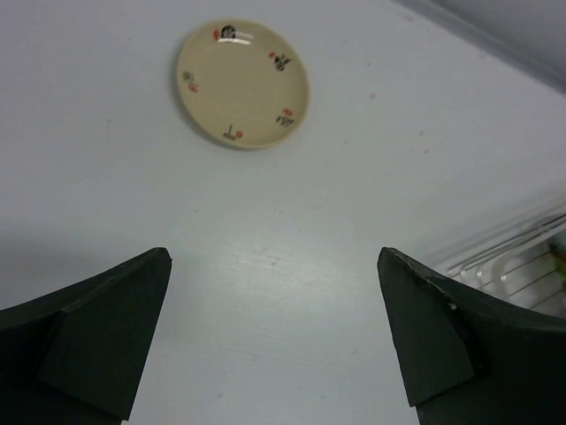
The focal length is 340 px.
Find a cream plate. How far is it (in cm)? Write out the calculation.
Position in the image: (242, 80)
Edge pixels: (194, 34), (291, 132)
Size in the image = sqrt((291 - 194)^2 + (132 - 34)^2) = 138 px
Actual size: about 15.1 cm
Depth = focal length * actual size / size in the image = 340 * 15.1 / 138 = 37.2 cm
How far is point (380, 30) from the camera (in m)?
0.487
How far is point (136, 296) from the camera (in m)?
0.116
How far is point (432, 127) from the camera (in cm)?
49.1
